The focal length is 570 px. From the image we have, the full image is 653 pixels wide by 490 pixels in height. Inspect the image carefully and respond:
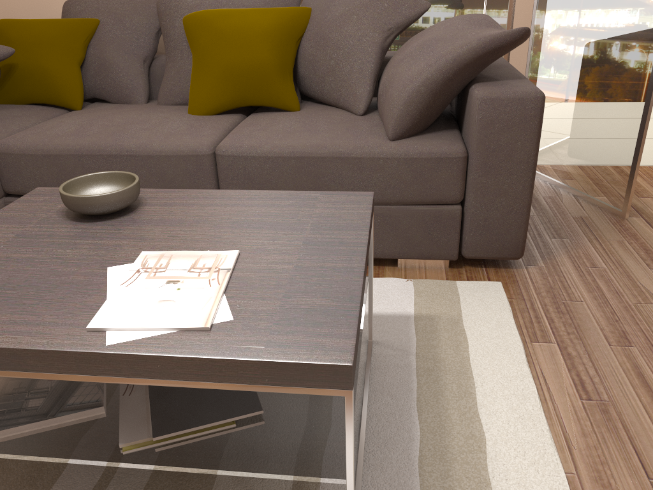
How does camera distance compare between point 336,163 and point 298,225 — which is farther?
point 336,163

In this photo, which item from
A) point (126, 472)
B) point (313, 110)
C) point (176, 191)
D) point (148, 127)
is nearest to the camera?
point (126, 472)

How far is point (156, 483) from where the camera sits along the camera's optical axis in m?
1.45

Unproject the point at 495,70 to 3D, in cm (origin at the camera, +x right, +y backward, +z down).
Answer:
(75, -251, -77)

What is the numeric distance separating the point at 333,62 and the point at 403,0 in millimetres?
412

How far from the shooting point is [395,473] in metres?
1.45

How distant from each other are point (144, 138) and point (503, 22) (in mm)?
2220

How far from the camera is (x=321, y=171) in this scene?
2.29 m

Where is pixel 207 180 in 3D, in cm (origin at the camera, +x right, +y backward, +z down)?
(-50, -237, -27)

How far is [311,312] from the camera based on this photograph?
3.71ft

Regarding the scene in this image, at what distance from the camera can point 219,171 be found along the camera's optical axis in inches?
92.8

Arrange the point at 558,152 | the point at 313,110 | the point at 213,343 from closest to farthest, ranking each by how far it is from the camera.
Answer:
the point at 213,343 → the point at 313,110 → the point at 558,152

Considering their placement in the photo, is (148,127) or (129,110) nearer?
(148,127)

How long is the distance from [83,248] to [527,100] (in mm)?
1603

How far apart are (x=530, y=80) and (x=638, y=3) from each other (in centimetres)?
83

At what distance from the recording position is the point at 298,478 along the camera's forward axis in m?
1.13

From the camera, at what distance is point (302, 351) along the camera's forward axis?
3.33 ft

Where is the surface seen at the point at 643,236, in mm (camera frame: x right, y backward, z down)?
(1506, -2684, -41)

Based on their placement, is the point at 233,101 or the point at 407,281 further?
the point at 233,101

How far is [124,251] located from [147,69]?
80.7 inches

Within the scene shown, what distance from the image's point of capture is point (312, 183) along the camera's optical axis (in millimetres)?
2314

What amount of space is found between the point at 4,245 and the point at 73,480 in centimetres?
63

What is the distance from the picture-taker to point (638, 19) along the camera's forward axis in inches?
103
